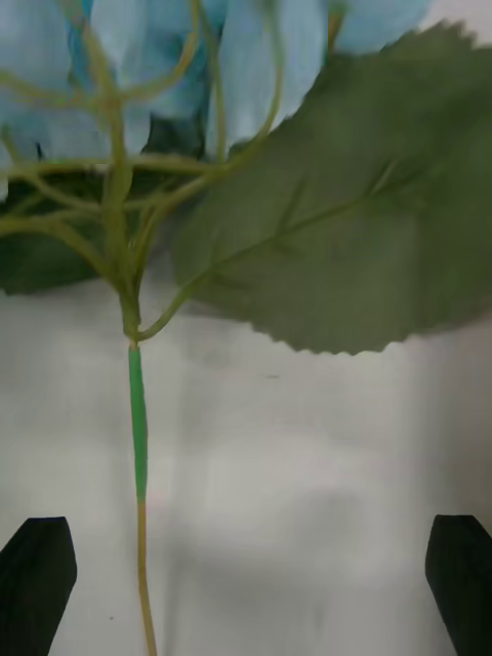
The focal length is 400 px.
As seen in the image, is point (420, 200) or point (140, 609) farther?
point (140, 609)

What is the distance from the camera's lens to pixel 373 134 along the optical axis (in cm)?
11.6

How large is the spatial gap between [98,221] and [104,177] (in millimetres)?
12

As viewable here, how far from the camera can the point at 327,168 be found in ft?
0.386

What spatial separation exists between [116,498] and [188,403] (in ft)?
0.138

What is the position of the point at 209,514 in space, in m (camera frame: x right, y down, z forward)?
(-0.010, 0.062, 0.134)

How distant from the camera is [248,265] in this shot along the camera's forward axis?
12.2cm

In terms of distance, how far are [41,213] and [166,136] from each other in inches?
1.61

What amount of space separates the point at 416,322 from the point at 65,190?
0.358 feet

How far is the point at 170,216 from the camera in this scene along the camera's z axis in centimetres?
11.5

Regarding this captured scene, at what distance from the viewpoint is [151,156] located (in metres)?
0.108

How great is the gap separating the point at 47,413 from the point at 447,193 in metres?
0.143

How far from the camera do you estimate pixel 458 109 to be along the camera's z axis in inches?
4.50

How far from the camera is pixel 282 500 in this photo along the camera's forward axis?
13.2 centimetres

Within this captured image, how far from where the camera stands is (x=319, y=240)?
12.1 centimetres

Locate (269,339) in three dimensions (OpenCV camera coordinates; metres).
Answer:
(0.009, 0.003, 0.126)

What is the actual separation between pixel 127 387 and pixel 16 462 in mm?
48

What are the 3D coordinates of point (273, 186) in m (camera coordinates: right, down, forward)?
(0.010, -0.042, 0.119)

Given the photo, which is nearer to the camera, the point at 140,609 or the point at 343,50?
the point at 343,50

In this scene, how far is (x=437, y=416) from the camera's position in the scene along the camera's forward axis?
4.95 inches
